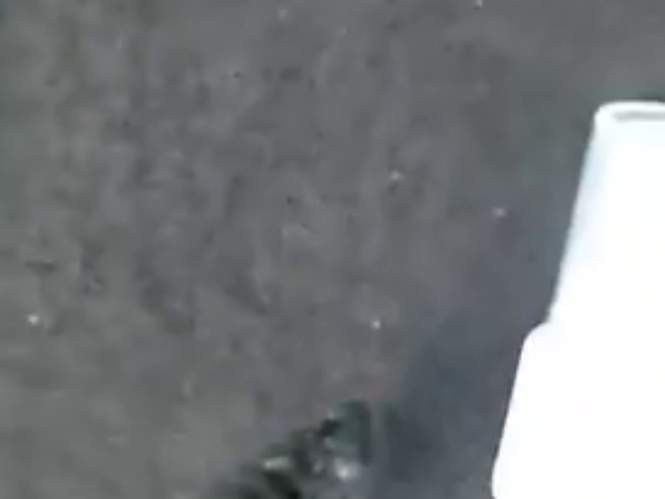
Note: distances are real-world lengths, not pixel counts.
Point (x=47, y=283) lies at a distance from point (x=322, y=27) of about 0.043 m.
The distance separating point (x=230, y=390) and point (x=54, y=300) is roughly 0.021 m.
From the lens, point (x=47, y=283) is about 0.125 m away.
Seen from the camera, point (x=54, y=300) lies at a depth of 0.126 m.
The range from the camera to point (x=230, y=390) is 0.124 m.
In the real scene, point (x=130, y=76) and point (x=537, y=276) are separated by 0.045 m, point to point.
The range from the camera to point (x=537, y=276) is 0.114 m.
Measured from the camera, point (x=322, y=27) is 0.106 m away.
